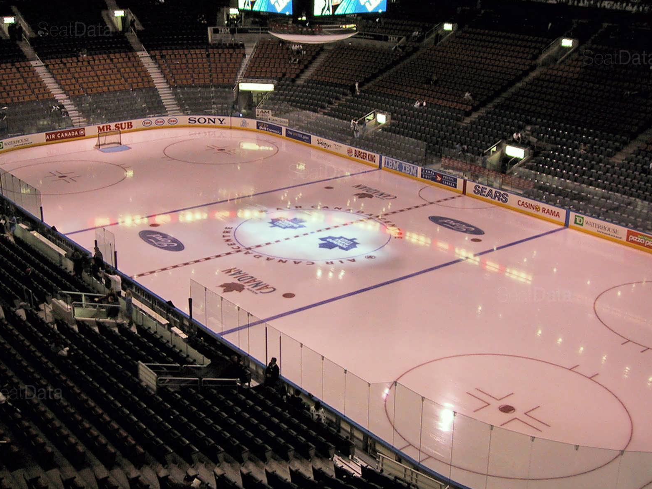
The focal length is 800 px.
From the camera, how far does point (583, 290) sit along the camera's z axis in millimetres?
21438

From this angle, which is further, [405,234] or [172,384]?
[405,234]

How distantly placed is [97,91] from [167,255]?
1932cm

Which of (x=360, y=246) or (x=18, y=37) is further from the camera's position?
(x=18, y=37)

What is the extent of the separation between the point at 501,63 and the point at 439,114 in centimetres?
460

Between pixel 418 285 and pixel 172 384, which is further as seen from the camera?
pixel 418 285

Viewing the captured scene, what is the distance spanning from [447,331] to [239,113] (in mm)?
23432

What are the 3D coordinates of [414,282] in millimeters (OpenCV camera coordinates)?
(2408, 1018, 21636)

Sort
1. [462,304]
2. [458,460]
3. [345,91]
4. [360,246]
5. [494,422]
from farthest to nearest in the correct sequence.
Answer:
[345,91] → [360,246] → [462,304] → [494,422] → [458,460]

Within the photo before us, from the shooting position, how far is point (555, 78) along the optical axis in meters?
34.3

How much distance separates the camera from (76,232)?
24466 mm

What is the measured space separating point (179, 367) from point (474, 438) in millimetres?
5688

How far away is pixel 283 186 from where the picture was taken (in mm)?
30195

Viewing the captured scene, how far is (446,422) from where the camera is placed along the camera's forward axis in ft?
41.8

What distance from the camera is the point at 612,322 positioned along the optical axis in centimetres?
1952

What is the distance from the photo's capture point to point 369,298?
20459 mm

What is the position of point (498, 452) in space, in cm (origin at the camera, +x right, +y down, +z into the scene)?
(263, 318, 1216)

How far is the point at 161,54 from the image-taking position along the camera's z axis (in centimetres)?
4302

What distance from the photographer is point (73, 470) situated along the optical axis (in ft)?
37.4

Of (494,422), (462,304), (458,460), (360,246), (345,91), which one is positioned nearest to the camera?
(458,460)

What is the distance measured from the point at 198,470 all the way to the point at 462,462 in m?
4.10

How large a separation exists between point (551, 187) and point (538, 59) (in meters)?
10.7

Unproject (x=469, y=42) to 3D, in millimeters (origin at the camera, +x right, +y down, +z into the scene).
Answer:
(7052, -9985, 39308)
